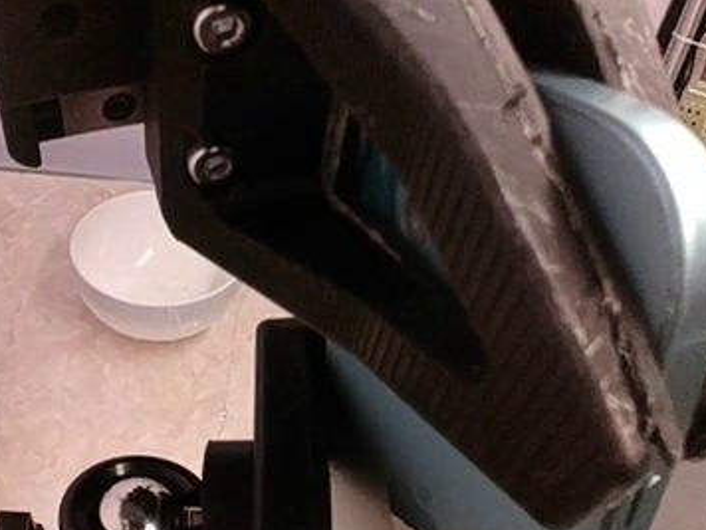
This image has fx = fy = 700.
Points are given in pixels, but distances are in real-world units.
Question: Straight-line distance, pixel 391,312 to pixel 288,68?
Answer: 3.1 centimeters

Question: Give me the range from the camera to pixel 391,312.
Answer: 7.4 centimeters

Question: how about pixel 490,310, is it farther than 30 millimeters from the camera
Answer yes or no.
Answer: yes

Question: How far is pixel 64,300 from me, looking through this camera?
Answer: 47.0 centimeters

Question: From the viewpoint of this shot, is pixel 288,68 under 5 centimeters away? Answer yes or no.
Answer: no

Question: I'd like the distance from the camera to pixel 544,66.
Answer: 6.6 centimeters

